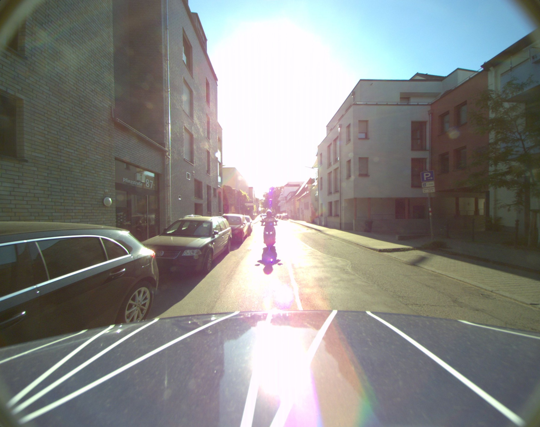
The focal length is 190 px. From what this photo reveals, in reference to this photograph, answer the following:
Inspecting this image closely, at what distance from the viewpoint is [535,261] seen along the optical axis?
570 centimetres

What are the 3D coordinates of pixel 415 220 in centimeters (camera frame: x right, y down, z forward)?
(1152, 40, 1512)

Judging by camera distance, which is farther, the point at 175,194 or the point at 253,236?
the point at 253,236

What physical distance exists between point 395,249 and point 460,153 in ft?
35.5

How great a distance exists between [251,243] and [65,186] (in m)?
7.84

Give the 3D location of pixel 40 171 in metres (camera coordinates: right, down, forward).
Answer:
(-5.08, -0.97, 4.18)

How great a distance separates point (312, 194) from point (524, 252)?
77.5 feet

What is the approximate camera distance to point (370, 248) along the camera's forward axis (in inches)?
359

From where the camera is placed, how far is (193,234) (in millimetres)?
6732

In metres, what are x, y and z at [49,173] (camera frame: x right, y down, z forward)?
(-5.08, -0.96, 4.35)

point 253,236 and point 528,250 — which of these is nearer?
point 528,250

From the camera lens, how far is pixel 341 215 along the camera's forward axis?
56.2 ft

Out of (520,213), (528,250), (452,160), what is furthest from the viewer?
(452,160)

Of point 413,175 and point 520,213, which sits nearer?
point 520,213

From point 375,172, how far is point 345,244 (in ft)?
25.5

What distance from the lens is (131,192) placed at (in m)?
7.15

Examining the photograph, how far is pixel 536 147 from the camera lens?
22.7ft

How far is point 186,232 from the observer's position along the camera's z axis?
6741 millimetres

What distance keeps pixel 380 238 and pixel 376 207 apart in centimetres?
601

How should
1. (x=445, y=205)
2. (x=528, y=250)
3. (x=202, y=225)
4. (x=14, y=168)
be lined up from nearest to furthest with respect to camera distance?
(x=14, y=168) < (x=202, y=225) < (x=528, y=250) < (x=445, y=205)

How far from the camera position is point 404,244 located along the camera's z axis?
30.6 ft

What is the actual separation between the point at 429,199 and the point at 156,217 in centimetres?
2111

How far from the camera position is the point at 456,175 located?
13.0m
